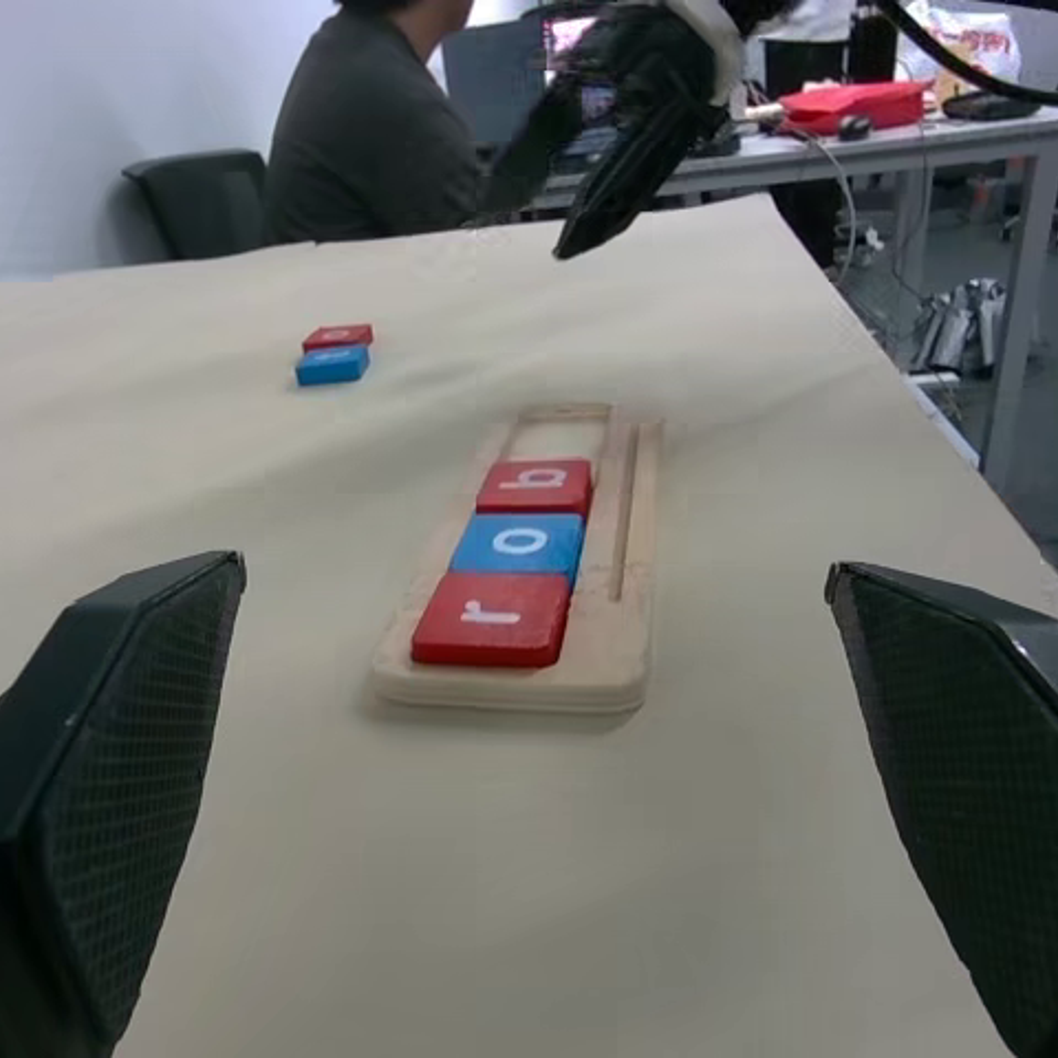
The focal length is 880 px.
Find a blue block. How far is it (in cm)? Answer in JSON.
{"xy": [499, 541], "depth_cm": 23.9}
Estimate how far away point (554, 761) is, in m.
0.176
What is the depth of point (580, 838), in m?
0.157
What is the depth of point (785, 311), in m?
0.440
